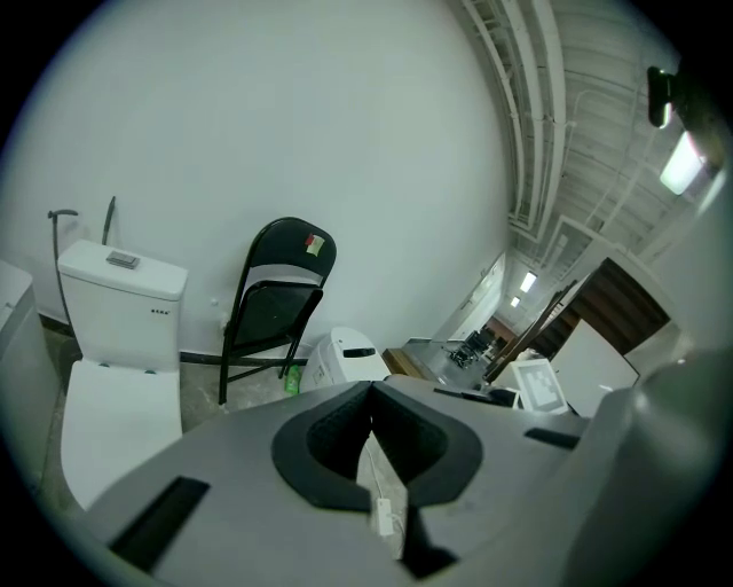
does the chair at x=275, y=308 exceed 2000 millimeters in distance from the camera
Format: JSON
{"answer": false}
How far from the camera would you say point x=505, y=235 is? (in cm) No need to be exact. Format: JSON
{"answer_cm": 222}
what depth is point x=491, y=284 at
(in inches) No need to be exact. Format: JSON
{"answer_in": 130}
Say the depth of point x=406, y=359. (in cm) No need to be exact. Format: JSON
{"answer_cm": 212}
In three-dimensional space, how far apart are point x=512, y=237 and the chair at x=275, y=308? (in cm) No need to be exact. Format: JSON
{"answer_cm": 364}
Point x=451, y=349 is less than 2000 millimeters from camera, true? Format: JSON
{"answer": false}
